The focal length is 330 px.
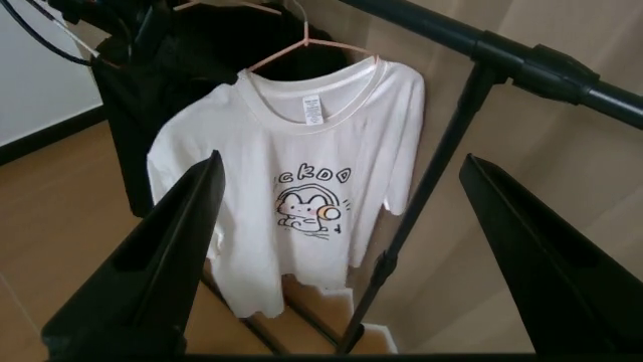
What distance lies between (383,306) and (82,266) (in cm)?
111.4

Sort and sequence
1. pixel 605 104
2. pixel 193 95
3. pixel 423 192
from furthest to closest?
pixel 193 95, pixel 423 192, pixel 605 104

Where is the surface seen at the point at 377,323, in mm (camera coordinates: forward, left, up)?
(1295, -228, -562)

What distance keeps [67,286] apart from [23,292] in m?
0.128

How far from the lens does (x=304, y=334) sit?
3.943 feet

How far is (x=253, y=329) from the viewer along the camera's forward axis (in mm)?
1184

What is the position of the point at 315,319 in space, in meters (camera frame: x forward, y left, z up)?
(1.232, 0.018, -0.519)

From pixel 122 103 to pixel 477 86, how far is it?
1.786 feet

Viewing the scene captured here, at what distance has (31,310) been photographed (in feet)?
3.454

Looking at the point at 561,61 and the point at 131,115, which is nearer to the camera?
the point at 561,61

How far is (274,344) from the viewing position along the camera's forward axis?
3.806 feet

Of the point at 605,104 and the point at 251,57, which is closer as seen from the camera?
the point at 605,104

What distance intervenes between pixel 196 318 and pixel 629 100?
4.232ft

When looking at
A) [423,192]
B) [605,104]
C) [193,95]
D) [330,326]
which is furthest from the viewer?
[330,326]

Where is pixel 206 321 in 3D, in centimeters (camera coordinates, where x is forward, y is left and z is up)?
(118.3, 42.1, -50.7)

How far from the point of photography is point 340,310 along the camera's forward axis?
1270 millimetres

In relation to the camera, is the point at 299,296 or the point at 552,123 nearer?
the point at 552,123

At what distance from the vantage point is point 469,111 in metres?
0.293

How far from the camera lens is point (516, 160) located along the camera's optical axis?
52.8cm

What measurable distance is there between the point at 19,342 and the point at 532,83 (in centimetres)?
145.0

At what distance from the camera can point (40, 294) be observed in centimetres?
108.8

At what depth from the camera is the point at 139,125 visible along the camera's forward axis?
57.6 cm

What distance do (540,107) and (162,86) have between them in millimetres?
578
